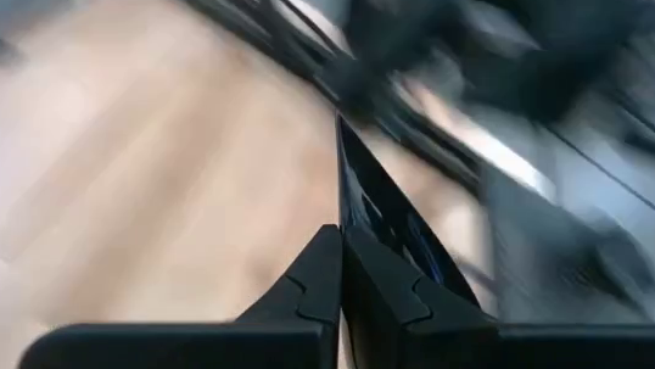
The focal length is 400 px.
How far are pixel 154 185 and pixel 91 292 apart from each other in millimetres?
109

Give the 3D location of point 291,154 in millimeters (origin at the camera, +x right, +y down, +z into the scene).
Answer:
(-44, -37, 478)

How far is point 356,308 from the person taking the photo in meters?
0.088

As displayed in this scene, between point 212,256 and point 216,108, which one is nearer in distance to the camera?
point 212,256

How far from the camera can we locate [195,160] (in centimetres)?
40.6

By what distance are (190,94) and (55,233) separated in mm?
205

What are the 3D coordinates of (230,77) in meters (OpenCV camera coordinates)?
(-0.121, -0.134, 0.488)

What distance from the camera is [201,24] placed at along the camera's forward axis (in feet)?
1.658

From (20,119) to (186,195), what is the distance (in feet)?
0.518

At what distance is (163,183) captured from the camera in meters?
0.375

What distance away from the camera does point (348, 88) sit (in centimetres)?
56.2

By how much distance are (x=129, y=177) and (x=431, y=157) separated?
42.6 centimetres

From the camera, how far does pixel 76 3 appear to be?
0.421 metres

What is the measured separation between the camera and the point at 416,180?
0.572 m

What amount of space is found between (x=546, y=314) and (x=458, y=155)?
335mm

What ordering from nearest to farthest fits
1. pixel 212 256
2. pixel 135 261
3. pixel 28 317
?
pixel 28 317, pixel 135 261, pixel 212 256

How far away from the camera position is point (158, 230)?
0.352 metres

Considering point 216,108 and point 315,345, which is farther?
point 216,108

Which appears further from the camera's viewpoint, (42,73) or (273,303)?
(42,73)

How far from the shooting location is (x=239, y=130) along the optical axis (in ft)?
1.488

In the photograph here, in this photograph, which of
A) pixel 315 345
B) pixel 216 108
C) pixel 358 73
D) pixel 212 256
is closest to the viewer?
pixel 315 345

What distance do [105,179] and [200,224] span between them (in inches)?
3.70

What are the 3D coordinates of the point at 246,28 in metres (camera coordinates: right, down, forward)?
(-0.110, -0.210, 0.526)
